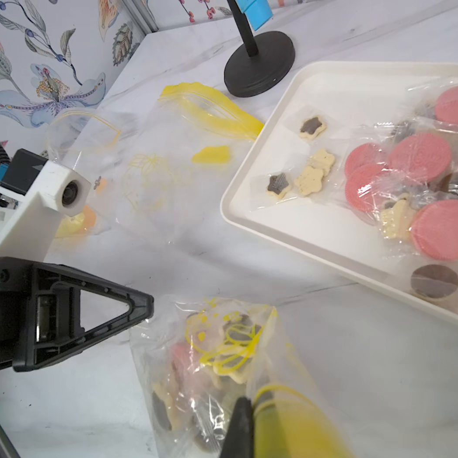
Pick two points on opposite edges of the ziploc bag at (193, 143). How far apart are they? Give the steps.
Real size: about 20.9 cm
Edges: (137, 234), (224, 95)
Apparent size = sqrt((224 - 137)^2 + (234 - 95)^2) = 164 px
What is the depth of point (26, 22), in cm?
54.5
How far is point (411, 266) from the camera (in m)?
0.235
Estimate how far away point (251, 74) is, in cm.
42.6
